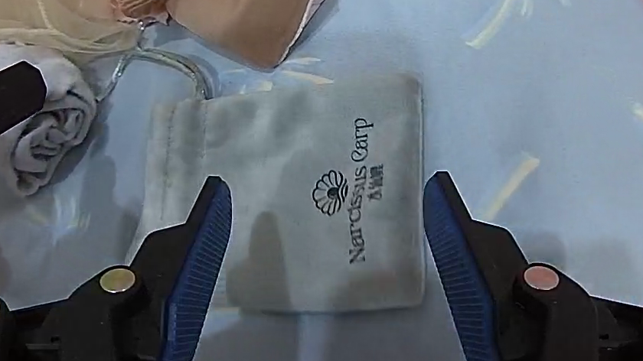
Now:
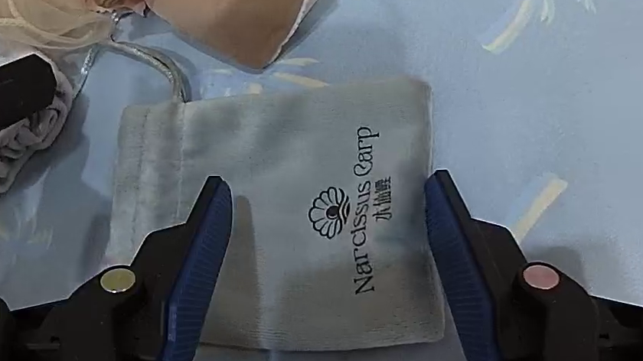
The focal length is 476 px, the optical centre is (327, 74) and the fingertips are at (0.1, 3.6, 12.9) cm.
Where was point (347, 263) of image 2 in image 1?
[344, 237]
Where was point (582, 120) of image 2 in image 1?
[555, 106]
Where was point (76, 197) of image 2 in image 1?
[113, 185]
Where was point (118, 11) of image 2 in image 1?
[143, 20]
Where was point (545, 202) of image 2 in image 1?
[519, 177]
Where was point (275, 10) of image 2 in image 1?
[281, 17]
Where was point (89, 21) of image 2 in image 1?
[117, 30]
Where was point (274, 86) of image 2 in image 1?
[283, 83]
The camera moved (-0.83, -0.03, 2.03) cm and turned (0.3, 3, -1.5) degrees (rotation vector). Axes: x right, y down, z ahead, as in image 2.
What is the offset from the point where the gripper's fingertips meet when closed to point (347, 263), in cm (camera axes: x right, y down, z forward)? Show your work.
Match in image 1: (344, 237)
Lens distortion: small
Corrected for the turn = (344, 237) rotated by (-0.3, -3, 1.5) degrees = (315, 240)
Disparity in x = 315 − 347 = -32 px
Pixels from centre = 315 − 327 = -12 px
Depth = (focal length × move right − pixels from centre × move ahead) / disparity = (476 × (-0.83) − (-12) × 2.03) / (-32) = (-395.08 − (-24.36)) / (-32) = -370.72 / (-32) = 11.6 cm
Right of the camera ≈ 0.5 cm
Down from the camera ≈ 4.9 cm
Offset = (right, down, depth) − fingertips = (0.5, 4.9, 11.6) − (0.1, 3.6, 12.9) = (0.4, 1.3, -1.3) cm
If I closed now, would that point be between the fingertips? yes
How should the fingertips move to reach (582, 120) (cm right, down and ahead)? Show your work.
Match in image 1: (555, 106)
Lens distortion: too large to triangulate
Depth by eye ≈ 12.4 cm
Right of the camera ≈ 7.4 cm
Down from the camera ≈ 1.3 cm
Offset = (right, down, depth) − fingertips = (7.4, 1.3, 12.4) − (0.1, 3.6, 12.9) = (7.3, -2.3, -0.5) cm
If I closed now, would that point be between the fingertips? no
